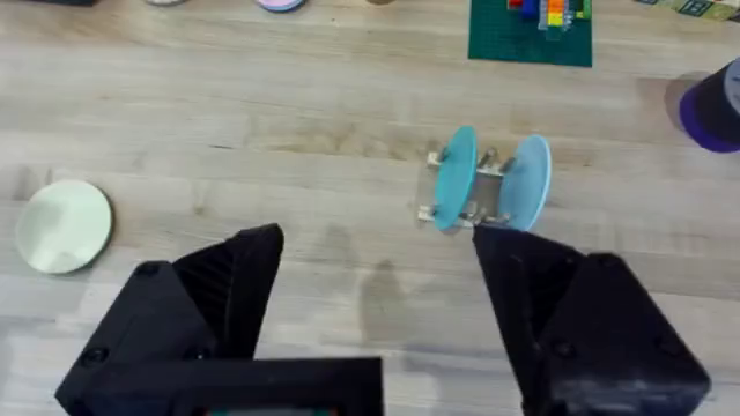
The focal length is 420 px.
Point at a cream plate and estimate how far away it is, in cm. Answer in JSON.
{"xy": [64, 225], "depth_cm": 52.1}
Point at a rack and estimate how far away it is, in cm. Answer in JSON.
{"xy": [483, 198], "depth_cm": 51.4}
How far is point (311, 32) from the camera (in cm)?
57.2
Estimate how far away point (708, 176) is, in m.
0.514
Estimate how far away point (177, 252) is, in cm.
51.2
